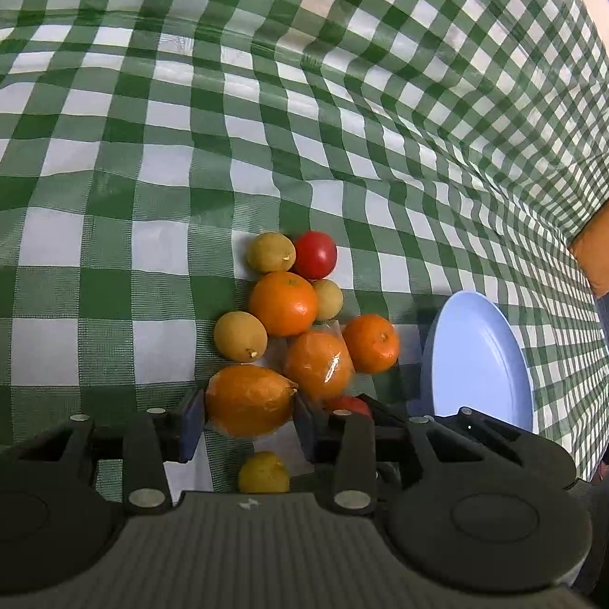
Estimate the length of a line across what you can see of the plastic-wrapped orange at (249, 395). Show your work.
Actual size: about 3.2 cm
Endpoints: (243, 438), (255, 365)
Apparent size = sqrt((255 - 243)^2 + (438 - 365)^2) = 74 px
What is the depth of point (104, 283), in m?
0.163
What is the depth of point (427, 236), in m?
0.304
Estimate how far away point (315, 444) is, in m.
0.096
